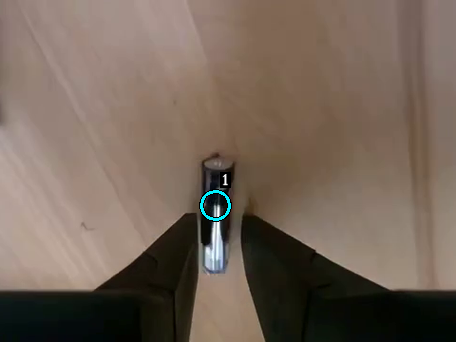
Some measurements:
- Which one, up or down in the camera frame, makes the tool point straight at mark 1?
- up
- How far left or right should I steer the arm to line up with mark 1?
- 0.004 meters to the left
